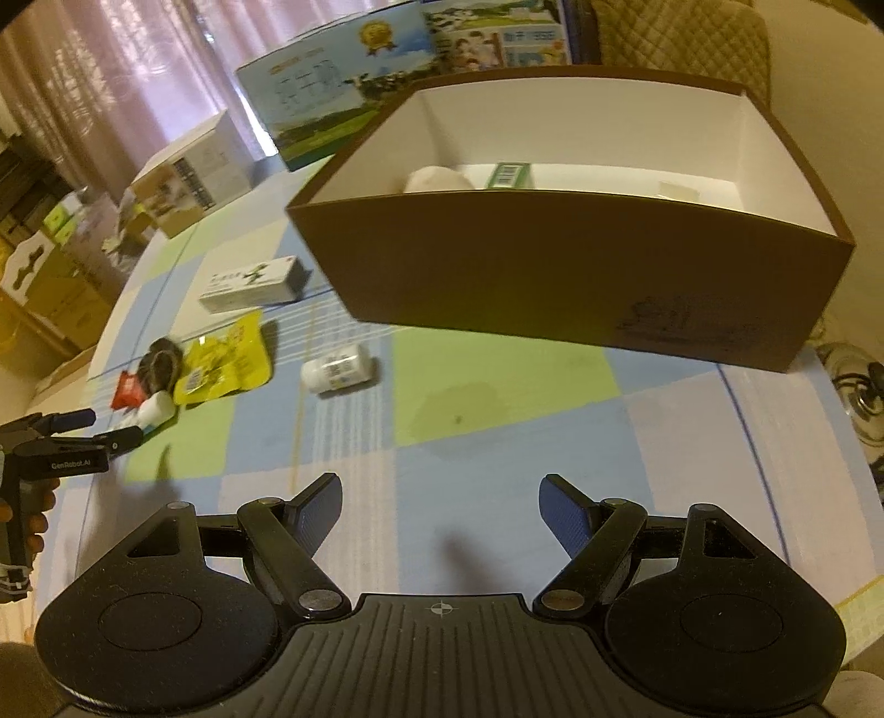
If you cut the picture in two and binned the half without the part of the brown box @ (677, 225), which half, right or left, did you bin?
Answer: left
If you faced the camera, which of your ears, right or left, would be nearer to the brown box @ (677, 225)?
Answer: left
